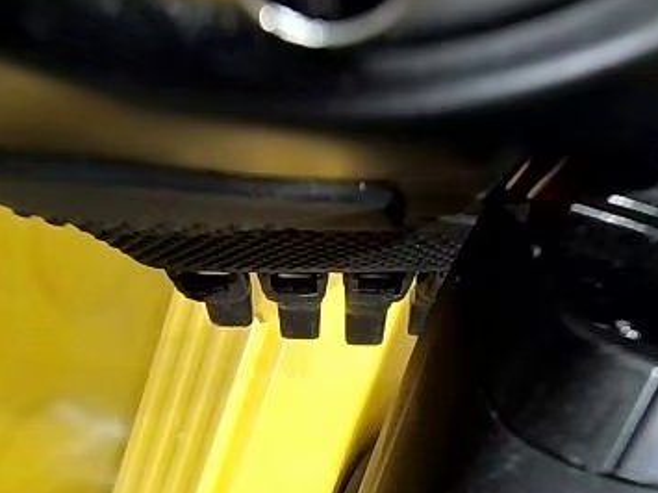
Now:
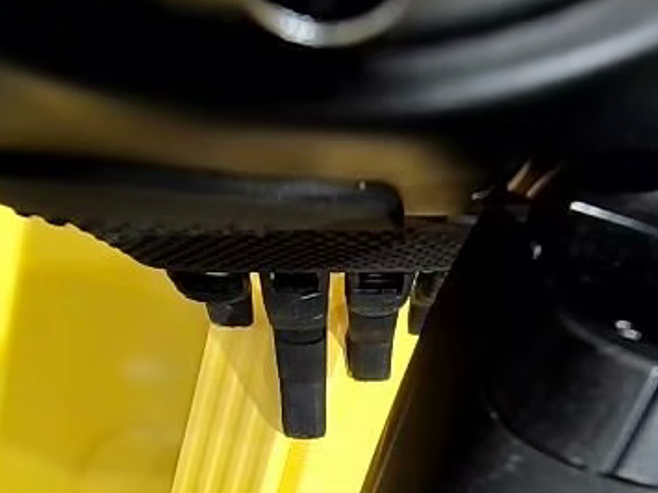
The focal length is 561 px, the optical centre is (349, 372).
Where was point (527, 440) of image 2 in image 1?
on the gripper
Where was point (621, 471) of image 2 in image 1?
on the gripper
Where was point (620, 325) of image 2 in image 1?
on the gripper
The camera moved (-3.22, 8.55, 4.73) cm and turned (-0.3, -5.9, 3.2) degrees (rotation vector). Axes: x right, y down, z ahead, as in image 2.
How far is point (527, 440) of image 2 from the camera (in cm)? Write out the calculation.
Same point in image 1: it moves with the camera, so can't triangulate
Depth by eye ≈ 6.1 cm
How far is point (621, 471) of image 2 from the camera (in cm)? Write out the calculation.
Same point in image 1: it moves with the camera, so can't triangulate
Depth by eye ≈ 6.0 cm
